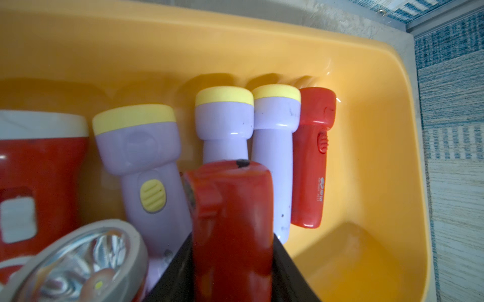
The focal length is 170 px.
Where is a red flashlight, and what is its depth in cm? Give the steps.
Position in the image: (318, 99)
Edges: (300, 226), (319, 87)
Span in the image = sqrt((319 - 300)^2 + (226 - 87)^2) = 140 px
Real span ≈ 11.5 cm
Depth = focal length * real span / span in the image = 170 * 11.5 / 140 = 14.0 cm
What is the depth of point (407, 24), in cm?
39.9
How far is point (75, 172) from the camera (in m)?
0.086
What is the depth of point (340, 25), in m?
0.233
